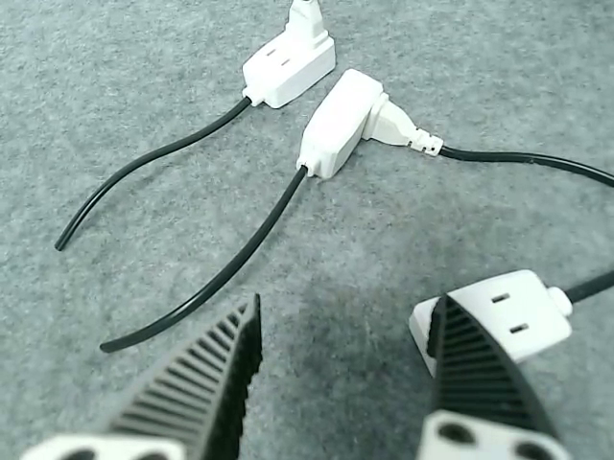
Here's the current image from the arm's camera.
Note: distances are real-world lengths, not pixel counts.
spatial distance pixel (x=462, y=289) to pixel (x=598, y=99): 6 inches
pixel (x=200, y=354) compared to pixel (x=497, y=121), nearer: pixel (x=200, y=354)
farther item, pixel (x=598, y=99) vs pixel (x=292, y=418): pixel (x=598, y=99)
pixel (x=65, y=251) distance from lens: 8 inches
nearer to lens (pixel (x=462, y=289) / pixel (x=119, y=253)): pixel (x=462, y=289)
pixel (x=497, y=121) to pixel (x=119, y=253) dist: 8 inches
